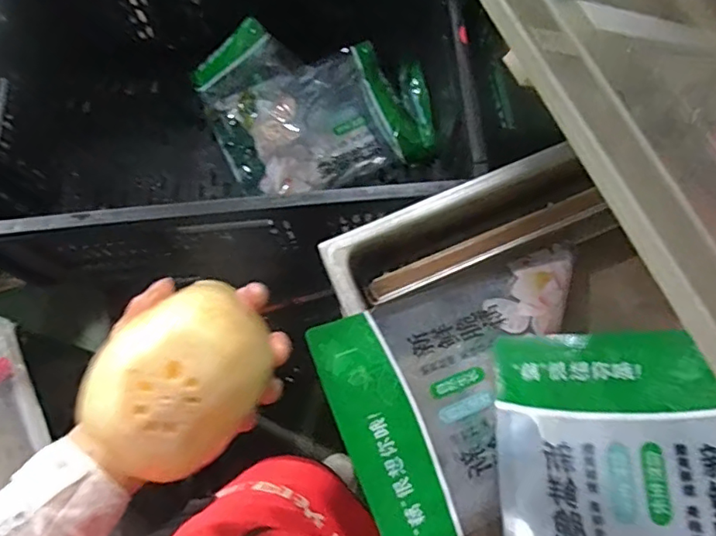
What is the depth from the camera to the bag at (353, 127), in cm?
80.1
